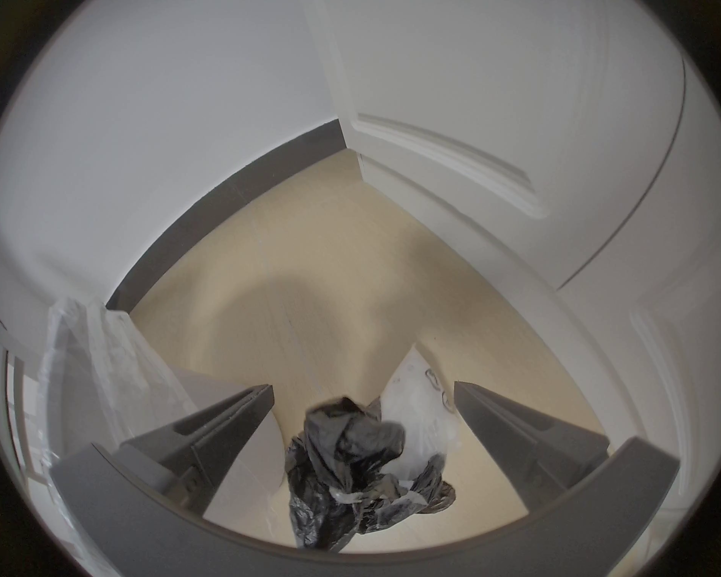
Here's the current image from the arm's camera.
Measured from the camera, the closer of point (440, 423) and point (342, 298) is point (440, 423).
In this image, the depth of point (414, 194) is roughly 274 millimeters.
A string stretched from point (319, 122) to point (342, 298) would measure 484 millimeters.
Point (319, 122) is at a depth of 421 millimeters.
